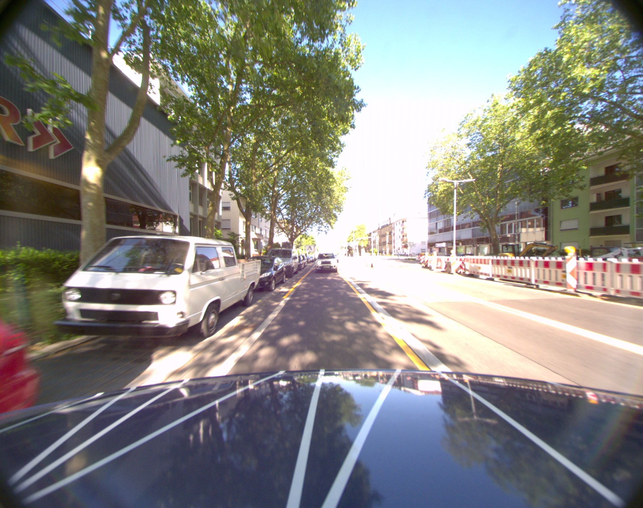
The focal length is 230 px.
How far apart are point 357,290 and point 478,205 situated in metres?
33.0

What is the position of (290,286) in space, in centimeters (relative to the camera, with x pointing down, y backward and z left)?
(160, -1227, 178)

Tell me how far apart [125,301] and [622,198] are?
40691 mm

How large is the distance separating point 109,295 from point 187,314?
1.02 meters

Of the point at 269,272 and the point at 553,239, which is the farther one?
the point at 553,239

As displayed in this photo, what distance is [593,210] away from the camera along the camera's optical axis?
81.6ft

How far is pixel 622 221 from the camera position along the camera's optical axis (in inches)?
943

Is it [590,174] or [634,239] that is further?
[590,174]

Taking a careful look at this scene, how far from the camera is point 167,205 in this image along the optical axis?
17.6 meters

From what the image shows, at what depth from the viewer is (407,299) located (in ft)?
25.1

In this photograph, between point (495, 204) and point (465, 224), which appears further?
point (465, 224)

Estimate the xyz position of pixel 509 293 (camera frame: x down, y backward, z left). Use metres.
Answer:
(1.31, -8.00, -6.62)

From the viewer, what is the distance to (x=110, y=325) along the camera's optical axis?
10.0 ft

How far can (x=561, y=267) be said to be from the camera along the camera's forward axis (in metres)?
7.43

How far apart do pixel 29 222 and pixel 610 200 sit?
48515mm

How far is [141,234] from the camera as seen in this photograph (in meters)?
15.0

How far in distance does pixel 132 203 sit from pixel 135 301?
1514 cm

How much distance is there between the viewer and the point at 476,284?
10.1m

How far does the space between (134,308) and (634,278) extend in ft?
35.4

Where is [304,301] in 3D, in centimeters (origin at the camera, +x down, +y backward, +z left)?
(160, -796, 63)

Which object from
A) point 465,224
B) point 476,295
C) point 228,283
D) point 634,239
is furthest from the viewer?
point 465,224

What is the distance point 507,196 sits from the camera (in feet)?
85.7

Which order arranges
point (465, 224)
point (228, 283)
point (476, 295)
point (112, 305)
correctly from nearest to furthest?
point (112, 305) → point (228, 283) → point (476, 295) → point (465, 224)
